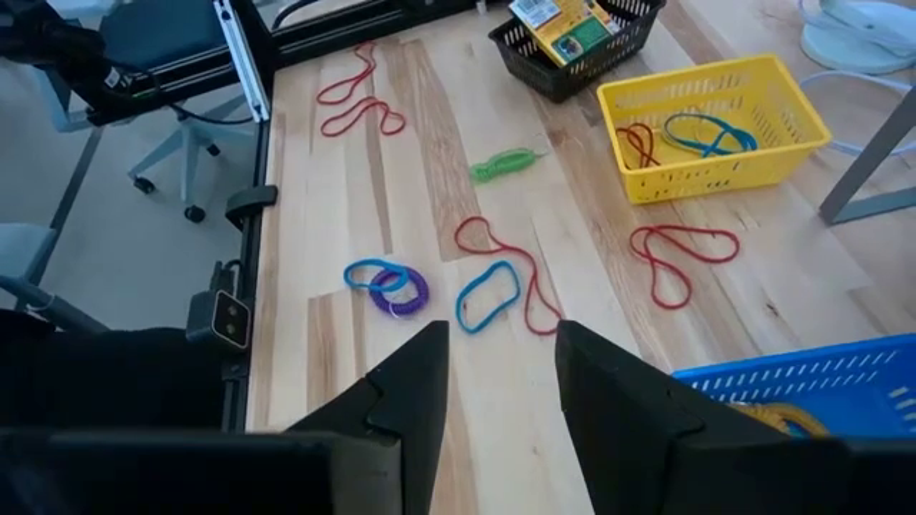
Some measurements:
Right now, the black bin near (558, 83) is 43.1 cm from the gripper tips.
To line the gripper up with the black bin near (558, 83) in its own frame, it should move 9.2 cm right and 5.8 cm up.
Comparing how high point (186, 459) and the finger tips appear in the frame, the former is lower.
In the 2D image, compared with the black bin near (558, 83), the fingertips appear lower.
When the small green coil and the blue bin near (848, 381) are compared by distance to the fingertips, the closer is the blue bin.
